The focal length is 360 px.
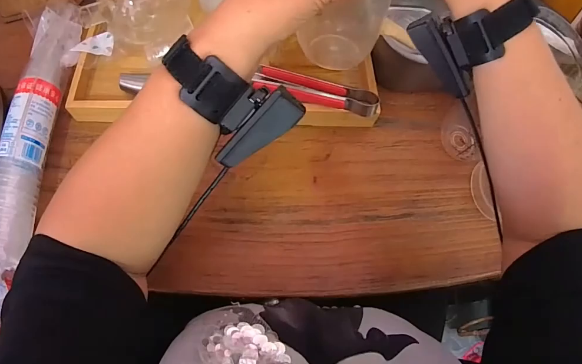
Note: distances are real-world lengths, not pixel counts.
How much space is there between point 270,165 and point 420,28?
0.752 ft

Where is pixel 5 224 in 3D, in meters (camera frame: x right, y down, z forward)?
(-0.302, 0.059, 0.301)

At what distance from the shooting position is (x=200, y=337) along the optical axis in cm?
23.2

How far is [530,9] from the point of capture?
0.627ft

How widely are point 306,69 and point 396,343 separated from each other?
326 mm

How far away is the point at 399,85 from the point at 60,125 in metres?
0.443

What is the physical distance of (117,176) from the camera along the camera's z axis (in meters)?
0.218

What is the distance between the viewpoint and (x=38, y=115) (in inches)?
13.61

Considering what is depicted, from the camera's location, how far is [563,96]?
19.4cm

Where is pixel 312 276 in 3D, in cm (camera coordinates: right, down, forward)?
(2.4, 10.3, 38.7)

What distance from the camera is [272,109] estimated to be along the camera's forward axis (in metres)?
0.246

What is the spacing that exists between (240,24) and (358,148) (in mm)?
262

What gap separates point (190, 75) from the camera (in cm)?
21.2

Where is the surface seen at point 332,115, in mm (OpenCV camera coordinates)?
(48, -75, 411)

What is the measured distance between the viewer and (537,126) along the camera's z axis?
8.12 inches

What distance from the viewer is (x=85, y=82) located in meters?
0.402
